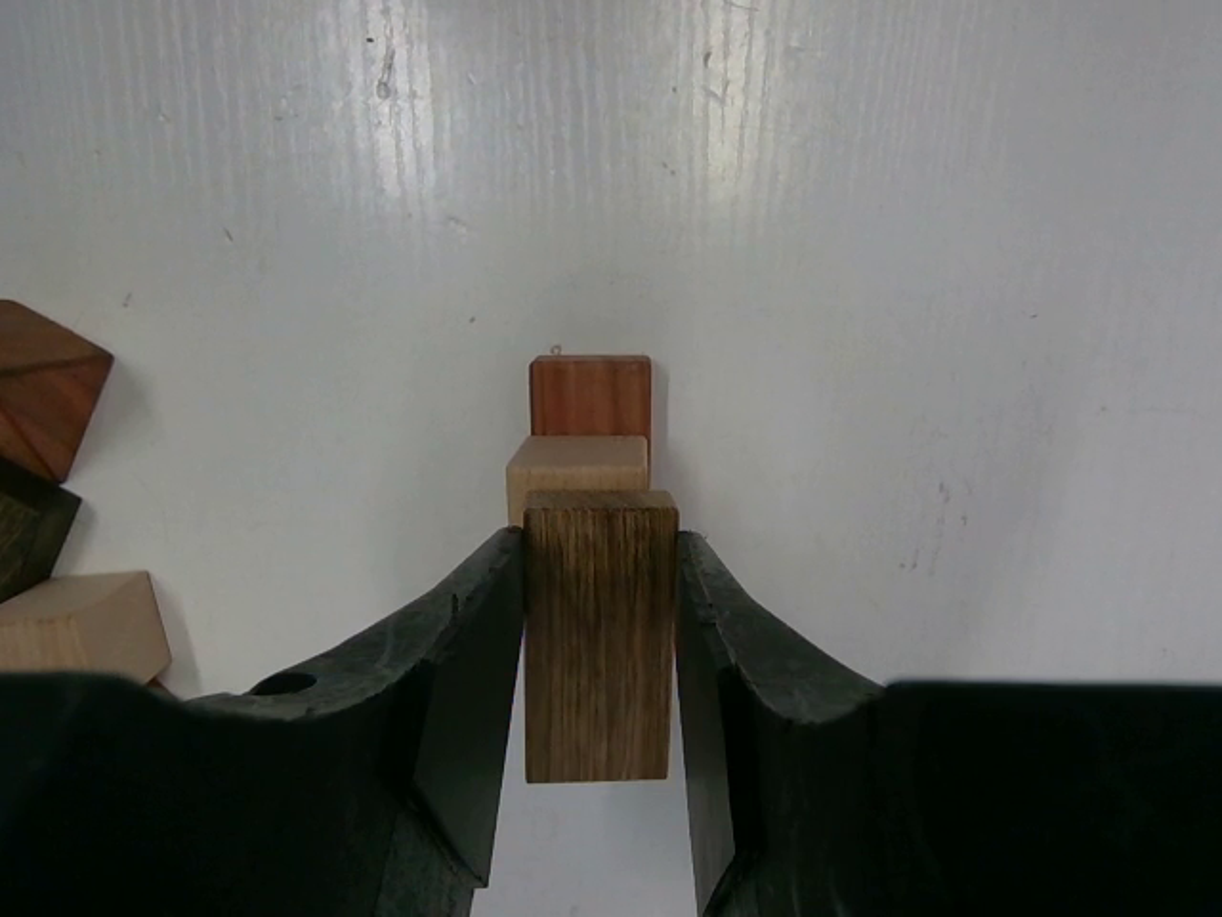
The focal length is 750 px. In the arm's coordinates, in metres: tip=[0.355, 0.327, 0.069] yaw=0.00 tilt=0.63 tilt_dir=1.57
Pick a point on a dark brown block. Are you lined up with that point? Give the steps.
Dark brown block: at (600, 545)
Where the gripper would land if it went straight down: (599, 547)
Offset right in the picture: about 0.001 m
Offset up in the picture: about 0.003 m
Picture right, in the arm's axes = (cos(yaw), sin(yaw)) = (cos(0.00), sin(0.00)) = (1.000, 0.000)
Picture up, in the arm's axes = (-sin(yaw), cos(yaw)) = (0.000, 1.000)
Move = offset right * picture right + offset up * picture up = 0.001 * (1.000, 0.000) + 0.003 * (0.000, 1.000) = (0.001, 0.003) m
New position = tip + move = (0.355, 0.327) + (0.001, 0.003) = (0.356, 0.330) m
Length of the move = sqrt(0.001^2 + 0.003^2) = 0.003 m
Lined up (within 0.02 m)? 0.003 < 0.02, so yes
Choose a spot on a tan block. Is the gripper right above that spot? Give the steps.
Tan block: at (548, 463)
Where the gripper would land if it went straight down: (599, 547)
Offset right in the picture: about -0.011 m
Offset up in the picture: about 0.013 m
Picture right, in the arm's axes = (cos(yaw), sin(yaw)) = (cos(0.00), sin(0.00)) = (1.000, 0.000)
Picture up, in the arm's axes = (-sin(yaw), cos(yaw)) = (0.000, 1.000)
Move = offset right * picture right + offset up * picture up = -0.011 * (1.000, 0.000) + 0.013 * (0.000, 1.000) = (-0.011, 0.013) m
New position = tip + move = (0.355, 0.327) + (-0.011, 0.013) = (0.344, 0.340) m
Length of the move = sqrt((-0.011)^2 + 0.013^2) = 0.017 m
Lined up (within 0.02 m)? 0.017 < 0.02, so yes
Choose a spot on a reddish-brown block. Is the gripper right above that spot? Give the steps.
Reddish-brown block: at (583, 396)
Where the gripper would land if it went straight down: (599, 547)
Offset right in the picture: about -0.005 m
Offset up in the picture: about 0.023 m
Picture right, in the arm's axes = (cos(yaw), sin(yaw)) = (cos(0.00), sin(0.00)) = (1.000, 0.000)
Picture up, in the arm's axes = (-sin(yaw), cos(yaw)) = (0.000, 1.000)
Move = offset right * picture right + offset up * picture up = -0.005 * (1.000, 0.000) + 0.023 * (0.000, 1.000) = (-0.005, 0.023) m
New position = tip + move = (0.355, 0.327) + (-0.005, 0.023) = (0.350, 0.350) m
Length of the move = sqrt((-0.005)^2 + 0.023^2) = 0.024 m
Lined up (within 0.02 m)? 0.024 >= 0.02, so no
